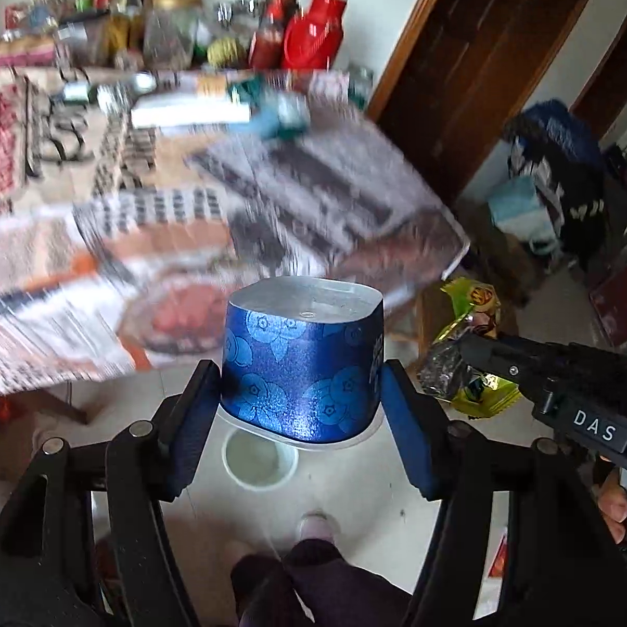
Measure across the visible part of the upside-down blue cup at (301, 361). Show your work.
Physical size ≈ 5.7 cm
Endpoints: (222, 355), (381, 369)
Size in pixels = √((381 - 222)² + (369 - 355)²) = 160 px
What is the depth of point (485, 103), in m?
1.282
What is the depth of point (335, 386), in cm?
9.8
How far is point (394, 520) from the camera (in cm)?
79.9
